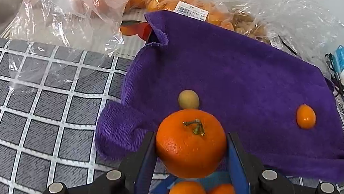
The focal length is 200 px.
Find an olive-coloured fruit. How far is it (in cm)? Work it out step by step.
Pixel: (188, 99)
Edge pixels: (177, 99), (199, 99)
Size in the image = 199 - 177 = 22 px
Physical size ≈ 2.3 cm
Depth = focal length · physical size / size in the image = 200 · 2.3 / 22 = 20.9 cm
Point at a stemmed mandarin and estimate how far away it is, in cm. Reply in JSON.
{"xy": [190, 143], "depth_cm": 10.2}
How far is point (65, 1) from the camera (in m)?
0.221
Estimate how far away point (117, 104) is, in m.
0.160
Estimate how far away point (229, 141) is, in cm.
10.4
